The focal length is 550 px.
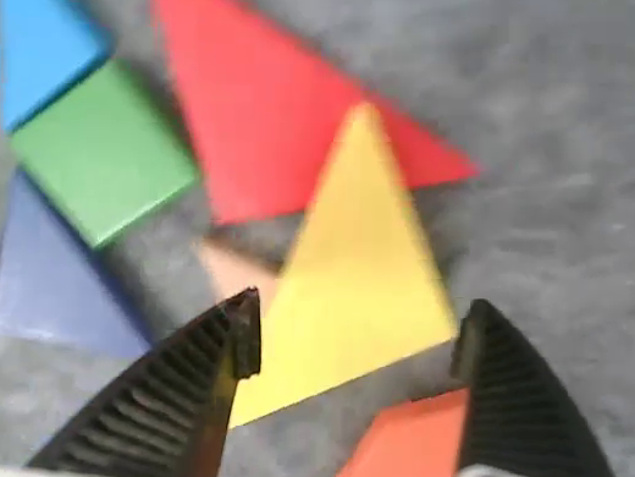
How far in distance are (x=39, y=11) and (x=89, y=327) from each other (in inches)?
3.16

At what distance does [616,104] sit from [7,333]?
0.553 ft

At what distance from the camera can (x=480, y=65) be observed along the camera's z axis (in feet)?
0.448

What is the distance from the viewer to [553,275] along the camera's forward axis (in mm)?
158

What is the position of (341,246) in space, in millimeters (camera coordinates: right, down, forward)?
(5, 2, 126)

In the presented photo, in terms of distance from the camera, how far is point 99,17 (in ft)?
0.423

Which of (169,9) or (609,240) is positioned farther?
(609,240)

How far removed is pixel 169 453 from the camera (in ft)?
0.265

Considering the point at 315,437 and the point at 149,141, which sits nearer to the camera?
the point at 149,141

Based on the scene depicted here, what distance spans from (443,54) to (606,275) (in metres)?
0.077

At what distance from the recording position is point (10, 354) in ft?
0.529

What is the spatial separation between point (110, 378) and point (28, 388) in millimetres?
25

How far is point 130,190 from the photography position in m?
0.138

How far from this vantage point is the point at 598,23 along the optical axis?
0.134 m

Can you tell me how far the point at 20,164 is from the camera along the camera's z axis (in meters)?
0.140

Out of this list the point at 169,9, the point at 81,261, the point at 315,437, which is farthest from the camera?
the point at 315,437

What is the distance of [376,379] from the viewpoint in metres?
0.169

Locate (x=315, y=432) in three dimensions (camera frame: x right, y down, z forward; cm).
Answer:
(-0.1, 6.0, 17.5)

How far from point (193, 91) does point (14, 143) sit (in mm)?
48

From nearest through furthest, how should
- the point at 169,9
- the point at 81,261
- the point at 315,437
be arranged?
the point at 169,9 < the point at 81,261 < the point at 315,437

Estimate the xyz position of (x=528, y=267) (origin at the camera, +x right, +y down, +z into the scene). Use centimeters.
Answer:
(5.8, 0.8, 15.7)

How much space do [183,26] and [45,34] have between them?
0.104ft
